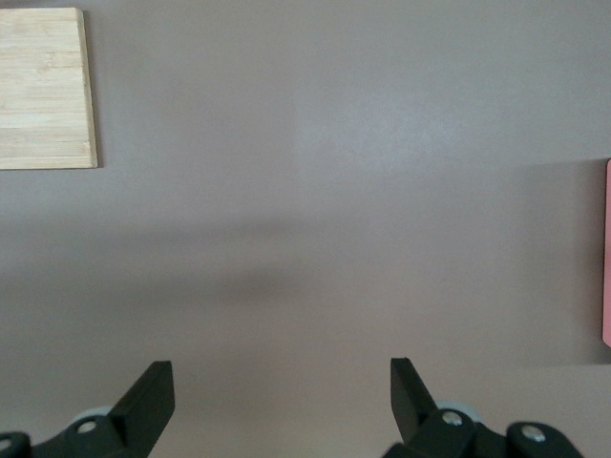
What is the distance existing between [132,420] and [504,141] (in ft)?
1.976

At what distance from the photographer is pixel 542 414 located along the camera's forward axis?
2.032 ft

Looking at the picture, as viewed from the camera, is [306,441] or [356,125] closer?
[356,125]

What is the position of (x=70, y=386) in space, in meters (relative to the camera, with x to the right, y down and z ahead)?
(-0.429, 0.283, 0.661)

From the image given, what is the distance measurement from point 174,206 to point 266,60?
0.897ft

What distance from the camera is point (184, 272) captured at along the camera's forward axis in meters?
0.619

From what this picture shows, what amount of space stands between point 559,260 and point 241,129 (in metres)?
0.546

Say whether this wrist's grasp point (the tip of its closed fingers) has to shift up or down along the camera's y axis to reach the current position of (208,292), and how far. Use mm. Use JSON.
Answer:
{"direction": "down", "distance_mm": 44}

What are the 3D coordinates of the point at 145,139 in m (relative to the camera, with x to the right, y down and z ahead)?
(-0.261, -0.146, 0.591)

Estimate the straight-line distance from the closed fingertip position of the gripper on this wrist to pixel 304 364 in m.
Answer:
0.496

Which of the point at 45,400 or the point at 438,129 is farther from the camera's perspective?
the point at 45,400

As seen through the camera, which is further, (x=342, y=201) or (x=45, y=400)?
(x=45, y=400)

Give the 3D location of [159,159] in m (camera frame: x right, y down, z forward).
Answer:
(-0.239, -0.114, 0.594)

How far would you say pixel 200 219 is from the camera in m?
0.605

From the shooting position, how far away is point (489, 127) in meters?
0.559

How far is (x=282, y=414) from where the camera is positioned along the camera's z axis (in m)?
0.645

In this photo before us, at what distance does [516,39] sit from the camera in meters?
0.538

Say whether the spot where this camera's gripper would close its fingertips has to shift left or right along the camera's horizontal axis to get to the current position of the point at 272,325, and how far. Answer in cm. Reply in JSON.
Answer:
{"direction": "left", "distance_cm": 4.9}

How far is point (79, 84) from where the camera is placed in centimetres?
57.1

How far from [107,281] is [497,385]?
0.685 meters

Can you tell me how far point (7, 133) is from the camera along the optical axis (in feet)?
1.932

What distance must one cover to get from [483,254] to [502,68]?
0.283 m

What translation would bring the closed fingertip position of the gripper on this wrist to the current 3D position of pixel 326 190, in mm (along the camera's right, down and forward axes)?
(40, -123, 422)

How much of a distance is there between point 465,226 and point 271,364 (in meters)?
0.394

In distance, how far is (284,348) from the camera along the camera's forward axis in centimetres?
62.8
